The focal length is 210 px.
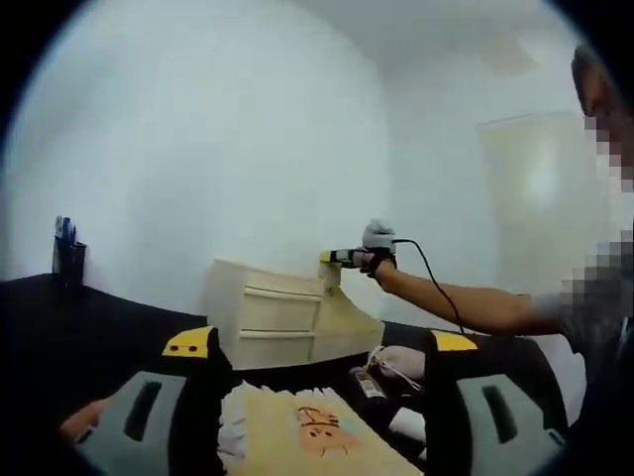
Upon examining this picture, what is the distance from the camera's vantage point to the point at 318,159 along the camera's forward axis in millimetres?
724

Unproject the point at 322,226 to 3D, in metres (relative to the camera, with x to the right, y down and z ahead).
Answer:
(0.004, -0.040, 0.716)

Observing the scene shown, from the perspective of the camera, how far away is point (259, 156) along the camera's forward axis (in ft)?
1.877

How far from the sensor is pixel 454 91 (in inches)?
30.86

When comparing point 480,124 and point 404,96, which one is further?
point 404,96

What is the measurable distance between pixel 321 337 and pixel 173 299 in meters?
0.361

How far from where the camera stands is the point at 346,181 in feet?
2.649

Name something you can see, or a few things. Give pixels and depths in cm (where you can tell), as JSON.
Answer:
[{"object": "tan sheet", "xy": [317, 431]}, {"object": "whitish cloth pouch", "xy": [401, 362], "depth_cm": 25.8}, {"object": "desk", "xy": [59, 326]}]

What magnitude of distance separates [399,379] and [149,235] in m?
0.566

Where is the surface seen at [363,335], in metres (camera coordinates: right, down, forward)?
(0.087, 0.202, 0.397)

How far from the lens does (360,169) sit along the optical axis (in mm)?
871

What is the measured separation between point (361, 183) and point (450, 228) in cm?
42.7

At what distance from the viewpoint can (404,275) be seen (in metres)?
0.385

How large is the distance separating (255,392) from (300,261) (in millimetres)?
498

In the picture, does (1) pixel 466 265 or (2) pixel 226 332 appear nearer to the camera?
(2) pixel 226 332

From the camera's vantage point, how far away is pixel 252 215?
553 mm

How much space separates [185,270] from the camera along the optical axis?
42.5cm

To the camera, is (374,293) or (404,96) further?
(404,96)
